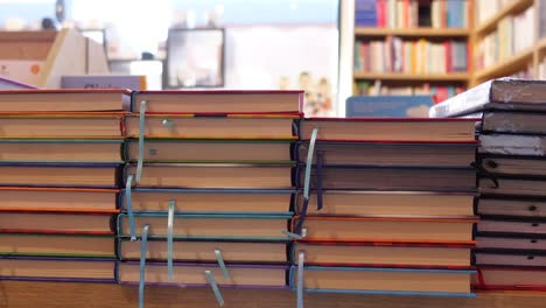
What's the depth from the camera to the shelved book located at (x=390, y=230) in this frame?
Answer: It's about 34.9 inches away.
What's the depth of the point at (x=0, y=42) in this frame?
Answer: It's about 47.3 inches away.
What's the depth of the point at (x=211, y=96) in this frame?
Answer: It's about 35.3 inches away.
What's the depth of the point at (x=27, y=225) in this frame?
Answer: It's about 35.8 inches away.
